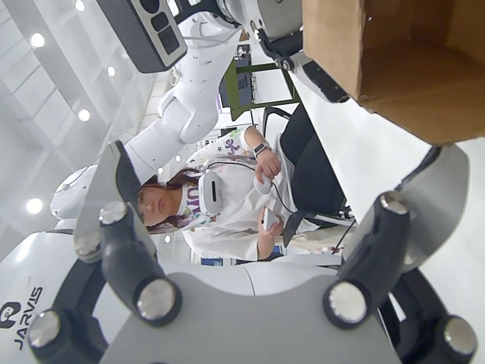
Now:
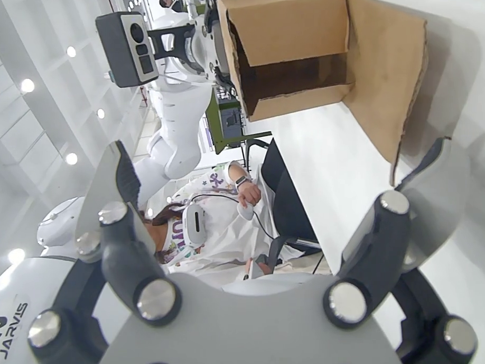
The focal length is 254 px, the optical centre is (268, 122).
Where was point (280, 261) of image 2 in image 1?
[295, 233]
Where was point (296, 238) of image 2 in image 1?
[315, 214]
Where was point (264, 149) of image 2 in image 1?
[284, 119]
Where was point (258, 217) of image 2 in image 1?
[276, 188]
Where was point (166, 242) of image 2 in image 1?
[181, 207]
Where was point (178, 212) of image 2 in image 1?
[194, 178]
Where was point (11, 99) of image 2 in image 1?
[22, 53]
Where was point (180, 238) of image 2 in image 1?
[196, 205]
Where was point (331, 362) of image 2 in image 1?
on the gripper
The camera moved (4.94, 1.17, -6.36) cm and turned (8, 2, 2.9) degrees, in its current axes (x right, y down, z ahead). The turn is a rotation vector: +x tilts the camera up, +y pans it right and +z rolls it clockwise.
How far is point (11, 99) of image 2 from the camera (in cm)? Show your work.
Match in image 1: (22, 53)
Lens distortion: too large to triangulate
Depth ≈ 388.0 cm
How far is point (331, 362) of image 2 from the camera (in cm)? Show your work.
Match in image 1: it moves with the camera, so can't triangulate
Depth ≈ 4.8 cm
